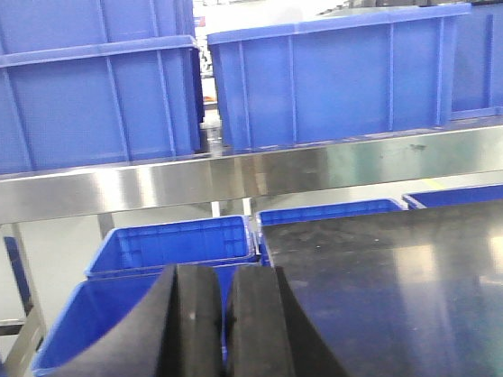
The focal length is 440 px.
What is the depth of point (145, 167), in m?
0.579
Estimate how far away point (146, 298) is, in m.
0.106
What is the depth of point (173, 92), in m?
0.604
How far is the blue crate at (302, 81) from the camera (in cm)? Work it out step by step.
Physical span ≈ 32.4 cm
Edge pixels: (218, 93), (453, 62)
Span in pixels = √((453 − 218)² + (93 − 62)²) = 237 px
Distance from the camera = focal length × physical span / span in pixels = 440 × 32.4 / 237 = 60.2 cm
